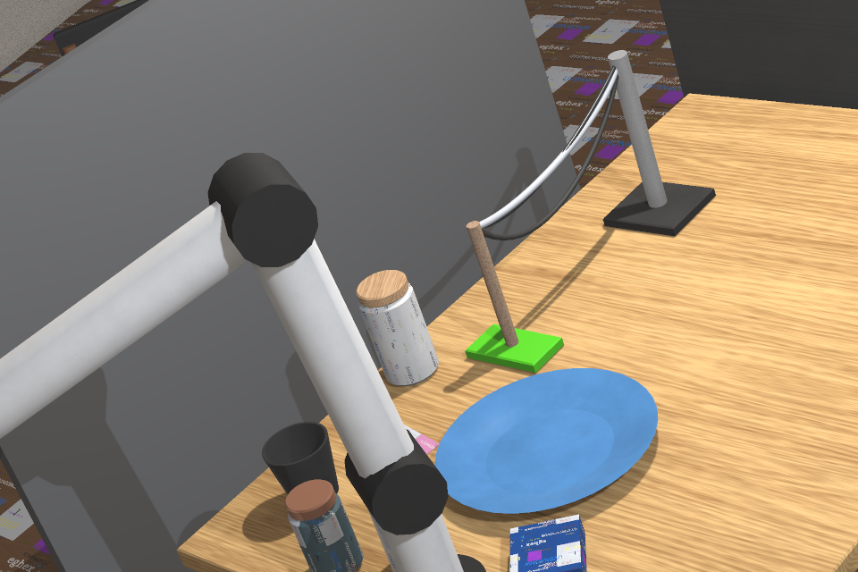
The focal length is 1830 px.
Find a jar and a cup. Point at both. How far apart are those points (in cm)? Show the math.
Jar: at (397, 328), depth ≈ 229.8 cm
Cup: at (300, 455), depth ≈ 221.8 cm
Gap in the image plane ≈ 19.1 cm
Depth gap = 229.8 - 221.8 = 8.0 cm
Straight-line distance = √(gap in the image plane² + depth gap²) = √(19.1² + 8.0²) = 20.7 cm
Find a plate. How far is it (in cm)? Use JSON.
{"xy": [547, 440], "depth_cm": 215.3}
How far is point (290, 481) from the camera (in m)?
2.156
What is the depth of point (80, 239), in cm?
240.2
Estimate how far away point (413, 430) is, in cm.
226.0
